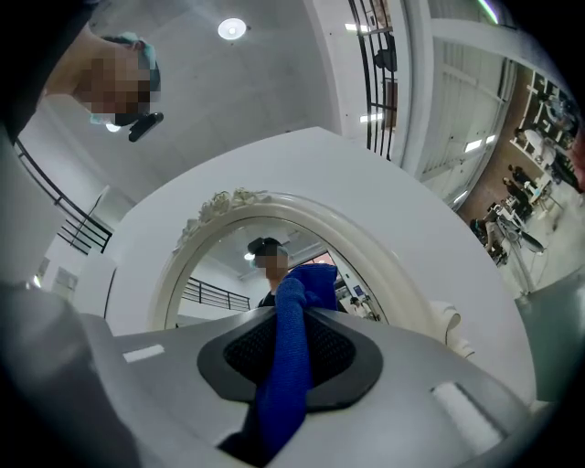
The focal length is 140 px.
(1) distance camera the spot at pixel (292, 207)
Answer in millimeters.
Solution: 258 millimeters
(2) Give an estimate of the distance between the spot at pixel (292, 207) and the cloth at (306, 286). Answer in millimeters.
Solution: 176 millimeters
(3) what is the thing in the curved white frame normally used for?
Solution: seeing your reflection
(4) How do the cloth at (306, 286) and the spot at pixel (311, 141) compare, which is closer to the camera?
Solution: the cloth at (306, 286)
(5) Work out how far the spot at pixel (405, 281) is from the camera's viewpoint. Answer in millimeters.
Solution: 140 millimeters
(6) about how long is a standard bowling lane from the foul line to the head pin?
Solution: about 18 meters (60 feet)
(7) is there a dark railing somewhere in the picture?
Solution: yes, there is
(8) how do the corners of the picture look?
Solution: they're dark, with the scene fading to black around the edges.
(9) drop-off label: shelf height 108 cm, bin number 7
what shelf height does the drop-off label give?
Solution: 108 cm
